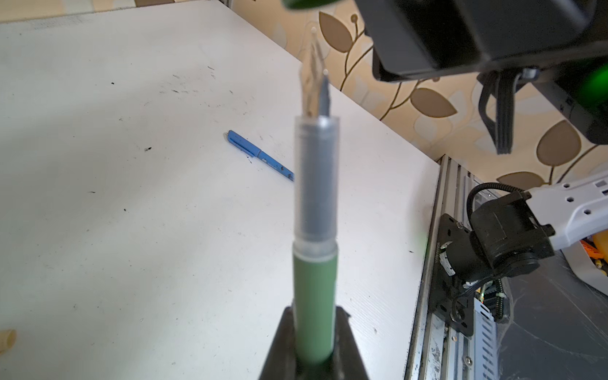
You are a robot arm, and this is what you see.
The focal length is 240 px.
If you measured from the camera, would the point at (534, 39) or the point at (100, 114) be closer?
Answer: The point at (534, 39)
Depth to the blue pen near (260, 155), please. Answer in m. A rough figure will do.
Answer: Approx. 0.39 meters
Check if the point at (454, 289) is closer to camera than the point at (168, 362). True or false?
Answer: False
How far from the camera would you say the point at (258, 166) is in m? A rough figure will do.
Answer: Approx. 0.38 meters
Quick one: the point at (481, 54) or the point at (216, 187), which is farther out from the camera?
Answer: The point at (216, 187)
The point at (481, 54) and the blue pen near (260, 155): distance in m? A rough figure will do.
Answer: Approx. 0.34 meters
